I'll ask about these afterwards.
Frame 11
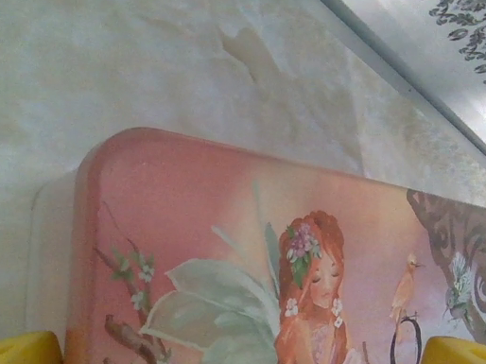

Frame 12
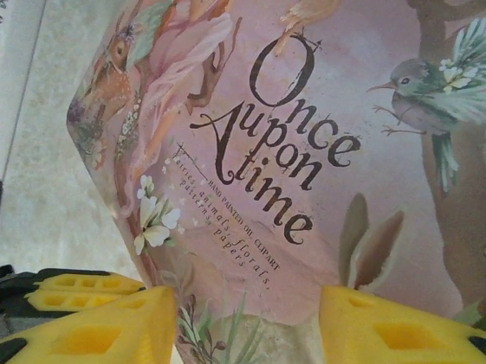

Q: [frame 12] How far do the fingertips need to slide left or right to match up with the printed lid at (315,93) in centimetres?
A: Just about 2.2 centimeters to the right.
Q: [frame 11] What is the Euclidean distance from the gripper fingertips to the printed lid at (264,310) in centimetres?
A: About 1.7 centimeters from the printed lid at (264,310).
